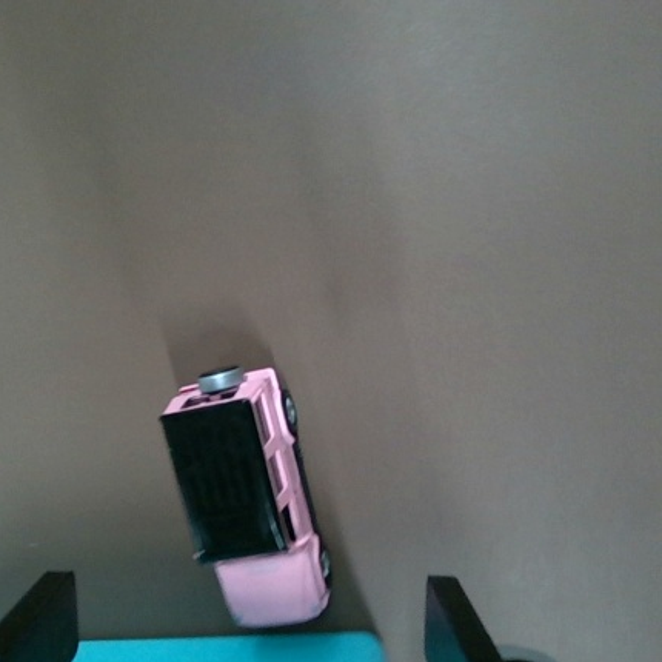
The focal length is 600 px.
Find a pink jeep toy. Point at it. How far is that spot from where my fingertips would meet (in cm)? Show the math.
Where the fingertips would meet: pixel (257, 588), depth ≈ 16.4 cm
Pink jeep toy: pixel (228, 424), depth ≈ 24.8 cm
Forward = object depth − fingertip depth = 24.8 − 16.4 = 8.4 cm
Right of the fingertips ≈ -1.7 cm
Down from the fingertips ≈ -3.8 cm
Total distance = √(forward² + right² + down²) = √(8.4² + (-1.7)² + (-3.8)²) = 9.4 cm
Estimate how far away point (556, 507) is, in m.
0.277
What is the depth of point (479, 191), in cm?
26.2
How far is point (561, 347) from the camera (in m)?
0.266
